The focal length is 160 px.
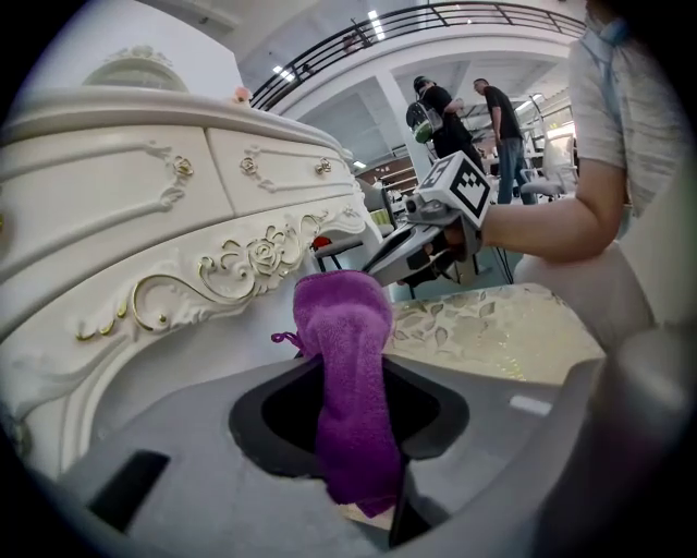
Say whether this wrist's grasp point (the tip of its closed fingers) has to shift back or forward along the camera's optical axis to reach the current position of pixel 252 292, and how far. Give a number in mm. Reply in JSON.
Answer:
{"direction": "forward", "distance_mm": 38}

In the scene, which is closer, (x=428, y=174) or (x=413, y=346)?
(x=413, y=346)

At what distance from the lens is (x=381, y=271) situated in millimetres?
173

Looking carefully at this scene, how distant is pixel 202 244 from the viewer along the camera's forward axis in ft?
0.362

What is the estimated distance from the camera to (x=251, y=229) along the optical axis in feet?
0.516

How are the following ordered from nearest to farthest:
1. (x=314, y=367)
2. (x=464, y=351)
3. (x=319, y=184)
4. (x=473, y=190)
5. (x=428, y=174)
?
1. (x=314, y=367)
2. (x=464, y=351)
3. (x=473, y=190)
4. (x=428, y=174)
5. (x=319, y=184)

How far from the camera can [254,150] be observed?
17.1 centimetres

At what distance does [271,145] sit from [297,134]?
7.1 centimetres

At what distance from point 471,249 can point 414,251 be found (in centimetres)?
6.8

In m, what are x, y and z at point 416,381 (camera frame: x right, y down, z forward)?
(0.031, 0.051, 0.067)

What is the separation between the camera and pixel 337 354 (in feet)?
0.313

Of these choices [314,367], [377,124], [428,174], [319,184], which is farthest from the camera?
[377,124]

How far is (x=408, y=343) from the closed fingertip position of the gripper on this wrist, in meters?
0.079

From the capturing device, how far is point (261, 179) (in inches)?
7.14

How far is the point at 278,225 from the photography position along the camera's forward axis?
0.631 feet

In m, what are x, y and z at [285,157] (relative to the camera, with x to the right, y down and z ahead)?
(-0.104, -0.191, 0.224)

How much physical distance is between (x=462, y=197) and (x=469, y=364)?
16.4 cm

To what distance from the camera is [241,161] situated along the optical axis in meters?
0.154

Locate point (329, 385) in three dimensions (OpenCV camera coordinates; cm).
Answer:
(-1.2, 6.6, 8.8)

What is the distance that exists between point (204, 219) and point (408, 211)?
0.243 metres

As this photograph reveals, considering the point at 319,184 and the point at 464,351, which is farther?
the point at 319,184

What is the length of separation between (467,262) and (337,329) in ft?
0.622

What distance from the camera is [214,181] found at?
0.125m

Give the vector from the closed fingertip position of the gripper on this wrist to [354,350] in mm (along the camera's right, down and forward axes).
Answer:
(-5, -7, -14)

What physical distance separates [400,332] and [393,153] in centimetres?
539.2

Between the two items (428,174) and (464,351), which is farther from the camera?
(428,174)

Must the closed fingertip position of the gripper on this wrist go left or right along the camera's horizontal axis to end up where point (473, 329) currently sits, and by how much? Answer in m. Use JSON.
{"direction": "right", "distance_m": 0.118}
